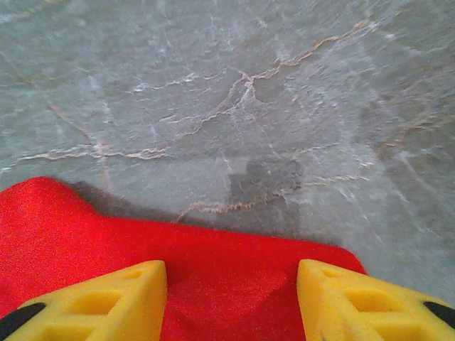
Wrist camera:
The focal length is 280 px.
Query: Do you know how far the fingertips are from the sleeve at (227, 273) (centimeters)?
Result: The gap is 0.6 cm.
